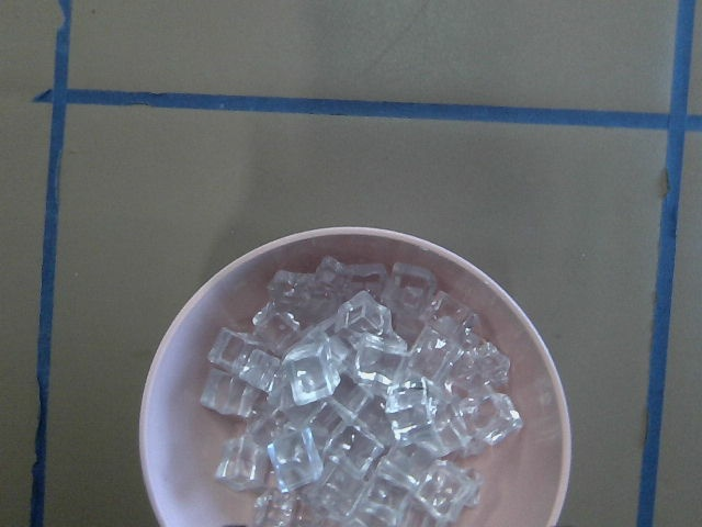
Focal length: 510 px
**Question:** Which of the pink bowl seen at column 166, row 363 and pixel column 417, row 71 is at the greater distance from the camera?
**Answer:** Pixel column 417, row 71

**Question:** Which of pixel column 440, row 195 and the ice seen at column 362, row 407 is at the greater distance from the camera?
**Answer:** Pixel column 440, row 195

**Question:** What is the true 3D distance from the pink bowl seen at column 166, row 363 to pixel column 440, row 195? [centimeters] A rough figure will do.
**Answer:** About 19 centimeters

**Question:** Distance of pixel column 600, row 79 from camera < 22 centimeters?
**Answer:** No

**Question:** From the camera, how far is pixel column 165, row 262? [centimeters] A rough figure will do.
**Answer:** About 34 centimeters

